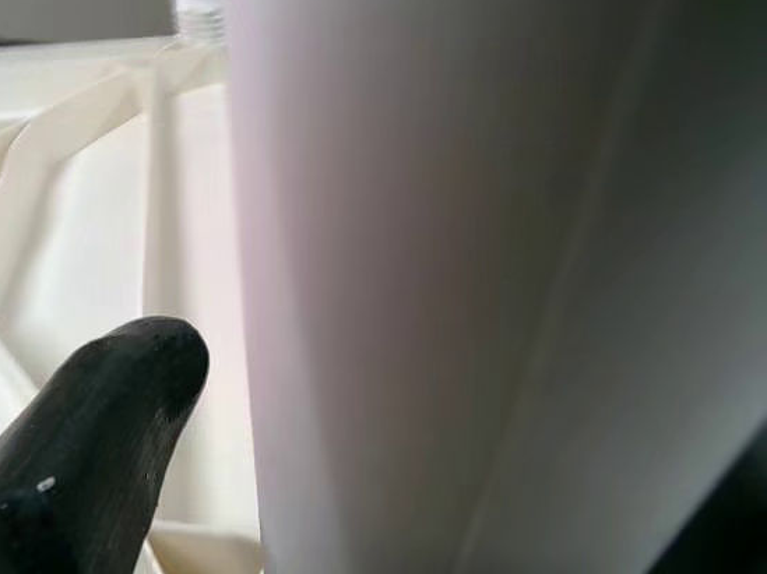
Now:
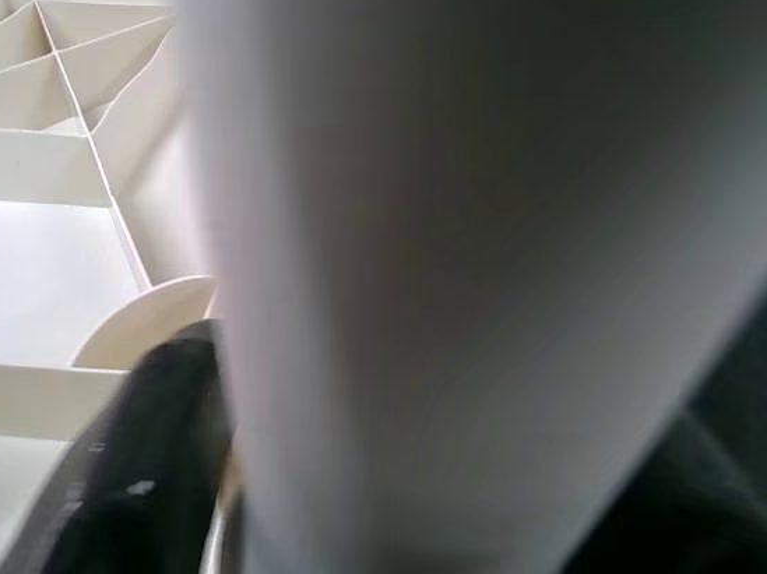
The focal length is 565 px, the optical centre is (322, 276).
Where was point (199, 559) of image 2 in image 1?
on the gripper
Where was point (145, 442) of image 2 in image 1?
on the gripper
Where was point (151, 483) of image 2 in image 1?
on the gripper
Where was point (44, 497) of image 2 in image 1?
on the gripper
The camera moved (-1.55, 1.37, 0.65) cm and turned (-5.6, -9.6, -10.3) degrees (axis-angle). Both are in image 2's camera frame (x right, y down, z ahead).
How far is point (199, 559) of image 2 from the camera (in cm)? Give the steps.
In image 1: it moves with the camera, so can't triangulate
Depth ≈ 6.6 cm
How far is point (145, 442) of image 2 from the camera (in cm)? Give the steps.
In image 1: it moves with the camera, so can't triangulate
Depth ≈ 6.2 cm
